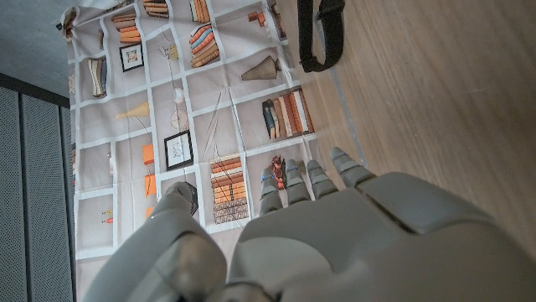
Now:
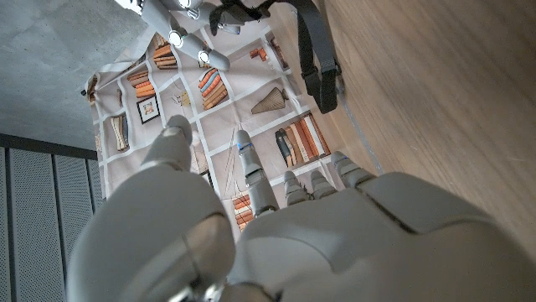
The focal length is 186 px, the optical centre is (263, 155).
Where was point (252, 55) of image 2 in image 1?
[250, 18]
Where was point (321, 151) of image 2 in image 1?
[305, 128]
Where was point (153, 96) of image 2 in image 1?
[139, 43]
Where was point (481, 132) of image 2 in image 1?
[451, 66]
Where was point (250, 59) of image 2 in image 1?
[248, 22]
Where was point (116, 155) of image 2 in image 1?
[91, 101]
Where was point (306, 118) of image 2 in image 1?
[296, 93]
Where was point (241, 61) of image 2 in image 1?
[238, 22]
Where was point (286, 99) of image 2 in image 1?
[279, 70]
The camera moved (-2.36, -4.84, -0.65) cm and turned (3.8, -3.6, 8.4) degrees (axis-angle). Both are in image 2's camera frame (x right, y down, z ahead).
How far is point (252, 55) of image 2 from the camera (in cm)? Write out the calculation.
In image 1: (250, 18)
Lens distortion: small, but non-square pixels can throw off triangulation
Estimated depth ≈ 70.3 cm
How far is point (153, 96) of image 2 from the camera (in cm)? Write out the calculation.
In image 1: (139, 43)
Lens distortion: small, but non-square pixels can throw off triangulation
Estimated depth ≈ 79.6 cm
